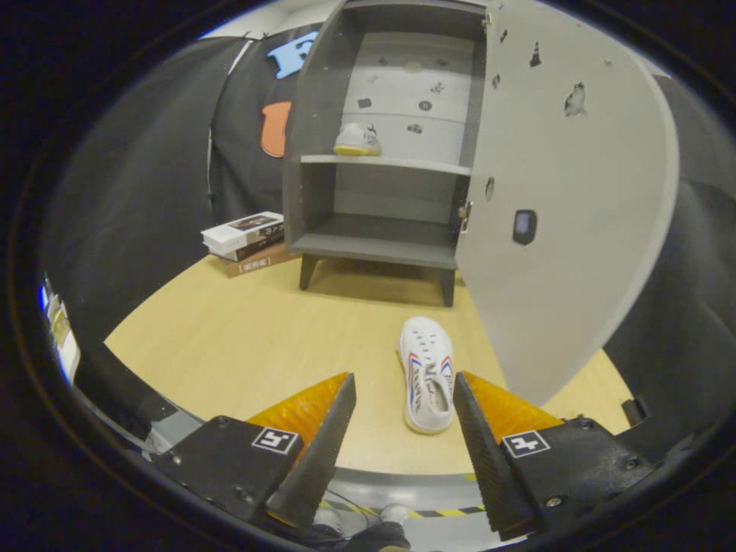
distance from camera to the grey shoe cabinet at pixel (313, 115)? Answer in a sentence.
The depth at the grey shoe cabinet at pixel (313, 115) is 0.411 metres.

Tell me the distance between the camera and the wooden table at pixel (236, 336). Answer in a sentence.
Along the camera's viewing axis, the wooden table at pixel (236, 336) is 0.409 metres out.

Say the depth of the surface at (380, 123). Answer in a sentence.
Looking through the camera, the surface at (380, 123) is about 0.582 metres away.

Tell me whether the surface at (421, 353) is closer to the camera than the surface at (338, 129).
Yes.

